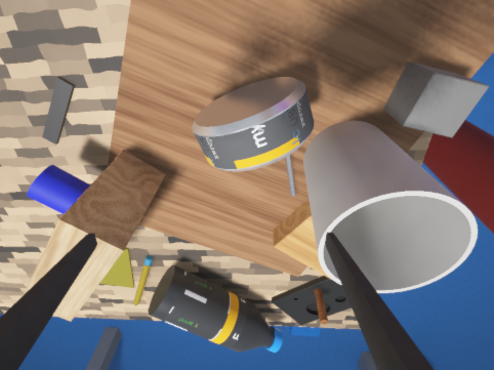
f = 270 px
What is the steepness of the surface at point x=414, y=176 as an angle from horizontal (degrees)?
87
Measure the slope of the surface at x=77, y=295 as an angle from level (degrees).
0
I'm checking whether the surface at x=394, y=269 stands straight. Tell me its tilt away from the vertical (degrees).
3
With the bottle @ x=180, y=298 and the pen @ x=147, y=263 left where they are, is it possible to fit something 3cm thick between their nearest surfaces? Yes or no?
No.
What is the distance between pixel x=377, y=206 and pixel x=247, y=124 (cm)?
16
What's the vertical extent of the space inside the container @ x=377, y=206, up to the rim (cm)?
10
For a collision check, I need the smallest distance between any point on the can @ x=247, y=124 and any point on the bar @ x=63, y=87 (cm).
12
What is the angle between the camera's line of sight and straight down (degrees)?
36
